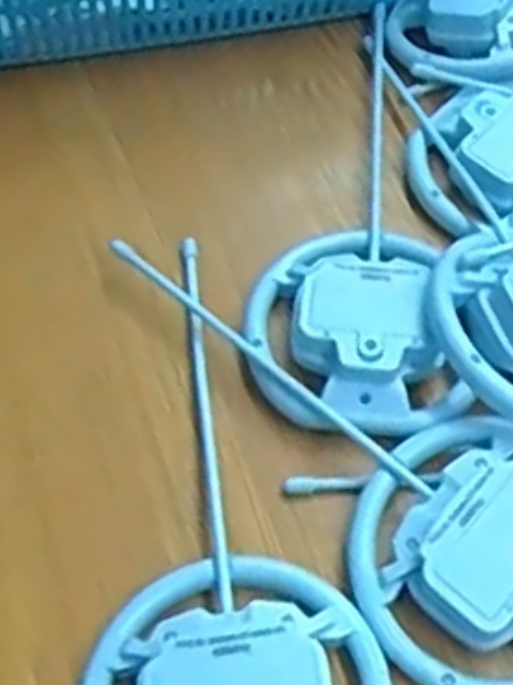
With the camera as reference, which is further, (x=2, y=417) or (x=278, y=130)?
(x=278, y=130)

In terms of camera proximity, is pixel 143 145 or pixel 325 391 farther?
pixel 143 145

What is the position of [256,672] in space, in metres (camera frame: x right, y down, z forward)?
(0.000, 0.109, 0.362)

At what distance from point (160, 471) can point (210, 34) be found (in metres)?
0.249

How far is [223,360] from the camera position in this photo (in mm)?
452

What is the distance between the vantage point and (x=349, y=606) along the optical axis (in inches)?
15.34

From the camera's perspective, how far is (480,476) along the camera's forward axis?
39.3 centimetres

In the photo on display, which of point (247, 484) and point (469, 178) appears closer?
point (247, 484)

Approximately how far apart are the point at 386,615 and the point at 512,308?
12.6cm

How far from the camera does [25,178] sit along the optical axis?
523 millimetres

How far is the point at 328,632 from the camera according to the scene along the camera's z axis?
381 millimetres

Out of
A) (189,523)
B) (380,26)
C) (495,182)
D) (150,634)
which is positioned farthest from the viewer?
(380,26)

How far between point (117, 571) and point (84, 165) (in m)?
0.208

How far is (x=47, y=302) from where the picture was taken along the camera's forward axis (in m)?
0.472

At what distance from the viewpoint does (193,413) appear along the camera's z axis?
17.56 inches

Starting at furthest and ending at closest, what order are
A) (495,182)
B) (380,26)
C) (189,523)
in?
(380,26) → (495,182) → (189,523)

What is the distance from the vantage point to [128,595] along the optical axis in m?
0.400

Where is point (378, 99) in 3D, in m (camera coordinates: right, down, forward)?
(0.062, -0.123, 0.520)

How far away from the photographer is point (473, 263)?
431 millimetres

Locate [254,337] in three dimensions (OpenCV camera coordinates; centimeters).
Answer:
(-0.1, -0.2, 44.5)

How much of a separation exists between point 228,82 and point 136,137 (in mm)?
60

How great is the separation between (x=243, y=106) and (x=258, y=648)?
0.312 metres

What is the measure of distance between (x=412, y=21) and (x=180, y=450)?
0.896 ft
